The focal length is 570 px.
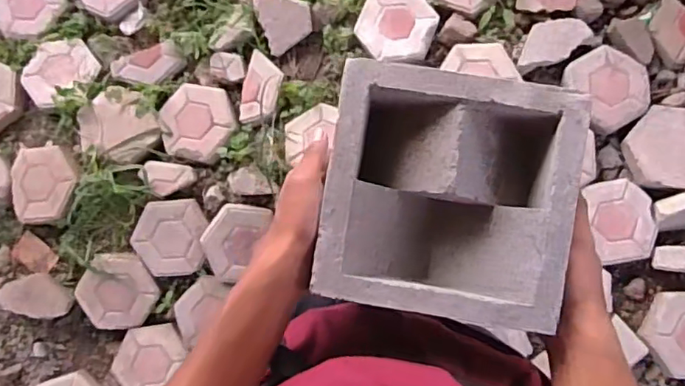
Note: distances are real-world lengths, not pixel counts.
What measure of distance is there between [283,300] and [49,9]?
5.015 ft

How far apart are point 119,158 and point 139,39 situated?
13.95 inches

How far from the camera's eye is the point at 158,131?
1.524 metres

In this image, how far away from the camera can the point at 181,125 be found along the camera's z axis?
1.527 metres

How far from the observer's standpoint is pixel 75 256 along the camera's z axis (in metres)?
1.519

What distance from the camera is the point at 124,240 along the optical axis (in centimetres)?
151.7

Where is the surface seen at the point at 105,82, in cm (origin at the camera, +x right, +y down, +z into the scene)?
(-64.0, -29.9, 155.5)

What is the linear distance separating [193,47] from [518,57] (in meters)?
0.869

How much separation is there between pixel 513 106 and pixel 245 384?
310mm

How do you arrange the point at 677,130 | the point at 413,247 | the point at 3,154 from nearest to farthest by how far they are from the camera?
the point at 413,247 → the point at 677,130 → the point at 3,154

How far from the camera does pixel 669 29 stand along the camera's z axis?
141.3cm

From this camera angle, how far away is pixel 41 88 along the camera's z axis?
1544mm

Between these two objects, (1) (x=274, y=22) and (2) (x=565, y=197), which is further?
(1) (x=274, y=22)

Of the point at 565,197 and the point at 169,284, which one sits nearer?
the point at 565,197

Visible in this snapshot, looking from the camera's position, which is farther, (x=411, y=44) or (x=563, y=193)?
(x=411, y=44)

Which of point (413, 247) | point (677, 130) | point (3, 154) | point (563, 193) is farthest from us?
point (3, 154)

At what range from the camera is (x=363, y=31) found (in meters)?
1.518

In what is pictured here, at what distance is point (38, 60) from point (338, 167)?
144.1cm

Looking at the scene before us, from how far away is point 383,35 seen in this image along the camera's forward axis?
1.508 metres

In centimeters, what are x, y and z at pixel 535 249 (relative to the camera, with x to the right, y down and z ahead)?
(15.5, 4.6, 45.6)

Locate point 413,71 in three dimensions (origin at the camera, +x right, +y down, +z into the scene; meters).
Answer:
(0.058, -0.100, 0.471)

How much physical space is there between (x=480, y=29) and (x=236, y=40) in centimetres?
65.3

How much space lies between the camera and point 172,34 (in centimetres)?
156.3
